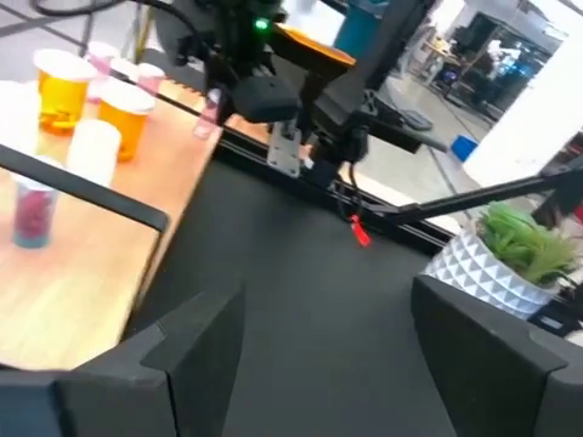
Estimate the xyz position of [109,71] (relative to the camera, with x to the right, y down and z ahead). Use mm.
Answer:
(-201, -163, 435)

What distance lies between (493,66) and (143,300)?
5.706 m

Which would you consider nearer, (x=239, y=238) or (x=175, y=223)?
(x=175, y=223)

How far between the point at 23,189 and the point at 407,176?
3.398m

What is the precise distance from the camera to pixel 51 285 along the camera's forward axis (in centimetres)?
25.9

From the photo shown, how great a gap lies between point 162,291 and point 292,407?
0.497 feet

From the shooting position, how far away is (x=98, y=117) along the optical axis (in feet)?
1.198

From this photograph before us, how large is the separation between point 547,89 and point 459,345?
465.7 centimetres

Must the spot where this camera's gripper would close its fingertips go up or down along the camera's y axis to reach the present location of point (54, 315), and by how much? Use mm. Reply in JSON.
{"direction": "down", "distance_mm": 40}

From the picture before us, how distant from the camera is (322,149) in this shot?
1.943ft

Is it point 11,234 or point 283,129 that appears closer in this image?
point 11,234

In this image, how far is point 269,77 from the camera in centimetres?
38.5

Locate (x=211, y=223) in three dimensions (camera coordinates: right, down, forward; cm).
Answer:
(-9.2, 0.6, 45.8)

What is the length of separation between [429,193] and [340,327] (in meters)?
3.168

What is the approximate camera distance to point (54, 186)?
14.6 cm

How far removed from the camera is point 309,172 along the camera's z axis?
610 millimetres

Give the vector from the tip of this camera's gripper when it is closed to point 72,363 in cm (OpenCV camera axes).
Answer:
(-13.9, 6.5, 11.8)

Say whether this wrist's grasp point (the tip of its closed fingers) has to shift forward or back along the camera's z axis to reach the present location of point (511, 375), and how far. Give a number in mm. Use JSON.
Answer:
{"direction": "back", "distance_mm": 45}

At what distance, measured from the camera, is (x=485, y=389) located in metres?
0.072

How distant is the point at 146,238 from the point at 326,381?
20.7 cm

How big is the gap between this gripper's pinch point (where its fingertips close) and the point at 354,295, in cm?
38.4

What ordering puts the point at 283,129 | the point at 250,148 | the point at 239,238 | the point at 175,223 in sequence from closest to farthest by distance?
the point at 175,223 → the point at 239,238 → the point at 250,148 → the point at 283,129

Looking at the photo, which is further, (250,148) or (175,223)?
(250,148)

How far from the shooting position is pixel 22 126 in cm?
30.3

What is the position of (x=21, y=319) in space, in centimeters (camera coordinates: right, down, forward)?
(-16.1, 6.0, 23.3)

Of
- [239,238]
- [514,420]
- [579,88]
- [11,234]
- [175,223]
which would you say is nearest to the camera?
[514,420]

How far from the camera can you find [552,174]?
1.958 feet
